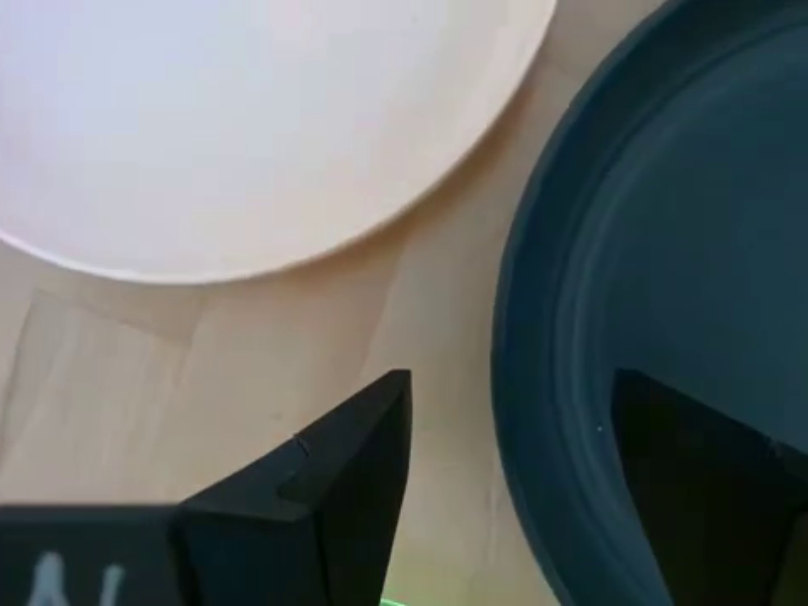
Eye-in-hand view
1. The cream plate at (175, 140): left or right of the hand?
left
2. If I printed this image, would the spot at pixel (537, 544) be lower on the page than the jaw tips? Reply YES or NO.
YES
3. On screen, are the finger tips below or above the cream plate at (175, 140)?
below
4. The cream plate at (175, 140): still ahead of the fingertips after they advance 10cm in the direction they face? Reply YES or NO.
NO
